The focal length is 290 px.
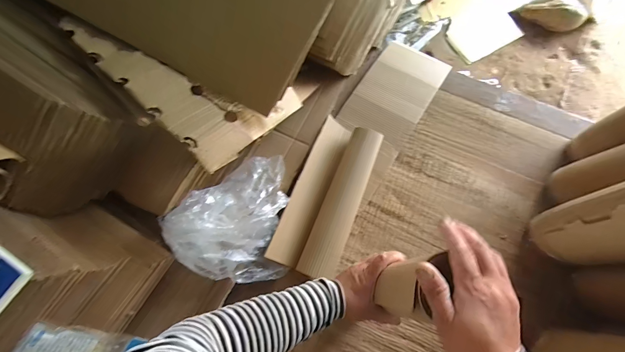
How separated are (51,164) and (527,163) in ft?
3.49

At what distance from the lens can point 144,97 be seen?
0.50m

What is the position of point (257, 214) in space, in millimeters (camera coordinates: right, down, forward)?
(-105, 74, 543)

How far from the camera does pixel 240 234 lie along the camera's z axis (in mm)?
545

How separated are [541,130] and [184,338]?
0.95m

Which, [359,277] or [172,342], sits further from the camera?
[359,277]

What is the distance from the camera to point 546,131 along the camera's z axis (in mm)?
784

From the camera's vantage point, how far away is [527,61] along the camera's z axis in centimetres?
158.5

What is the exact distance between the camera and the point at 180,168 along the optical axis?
22.39 inches

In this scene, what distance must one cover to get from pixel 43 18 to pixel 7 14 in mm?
70

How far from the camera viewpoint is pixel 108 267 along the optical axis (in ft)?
1.65

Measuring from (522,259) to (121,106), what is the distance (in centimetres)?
91.9

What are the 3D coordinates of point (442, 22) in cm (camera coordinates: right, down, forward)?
(74.4, -87.9, 163.1)

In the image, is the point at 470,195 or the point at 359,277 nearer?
the point at 359,277

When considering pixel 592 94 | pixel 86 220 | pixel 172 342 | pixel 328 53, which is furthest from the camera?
pixel 592 94

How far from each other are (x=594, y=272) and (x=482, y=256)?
1.514 feet

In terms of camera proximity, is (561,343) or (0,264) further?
(561,343)

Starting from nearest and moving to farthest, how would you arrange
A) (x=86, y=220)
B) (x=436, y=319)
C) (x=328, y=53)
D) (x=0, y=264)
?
1. (x=436, y=319)
2. (x=0, y=264)
3. (x=86, y=220)
4. (x=328, y=53)

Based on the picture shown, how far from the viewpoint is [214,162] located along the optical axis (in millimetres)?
483

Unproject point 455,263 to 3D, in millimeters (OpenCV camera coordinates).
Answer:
(146, 89, 291)

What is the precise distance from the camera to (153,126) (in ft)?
1.80

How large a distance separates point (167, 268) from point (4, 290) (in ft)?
0.73

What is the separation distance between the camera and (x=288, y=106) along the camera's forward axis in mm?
580
